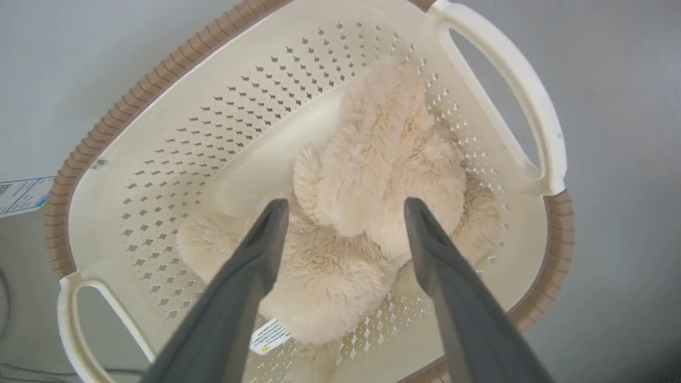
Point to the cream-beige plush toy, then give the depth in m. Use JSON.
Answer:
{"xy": [361, 220], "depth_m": 0.186}

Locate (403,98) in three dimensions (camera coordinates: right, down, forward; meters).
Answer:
(0.039, -0.059, 0.183)

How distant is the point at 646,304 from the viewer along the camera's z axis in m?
0.284

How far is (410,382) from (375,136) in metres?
0.147

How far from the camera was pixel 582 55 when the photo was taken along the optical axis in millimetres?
267

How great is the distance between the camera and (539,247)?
0.514 ft

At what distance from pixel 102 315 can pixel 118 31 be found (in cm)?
38.1

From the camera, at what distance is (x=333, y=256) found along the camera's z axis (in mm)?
202

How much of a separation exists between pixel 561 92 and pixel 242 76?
11.68 inches

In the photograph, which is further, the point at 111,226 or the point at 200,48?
the point at 111,226

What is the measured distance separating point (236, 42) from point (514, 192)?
194mm

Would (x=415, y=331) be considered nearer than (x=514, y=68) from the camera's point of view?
No

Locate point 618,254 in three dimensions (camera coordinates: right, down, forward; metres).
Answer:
(0.290, 0.066, 0.283)

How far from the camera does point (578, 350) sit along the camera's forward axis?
0.302 meters

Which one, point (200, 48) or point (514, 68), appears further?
point (200, 48)

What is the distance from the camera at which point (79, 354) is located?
0.153 metres

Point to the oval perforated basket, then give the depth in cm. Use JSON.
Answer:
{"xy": [171, 161], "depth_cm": 25.3}

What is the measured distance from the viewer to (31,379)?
42.4 cm

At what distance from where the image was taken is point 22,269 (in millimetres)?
410
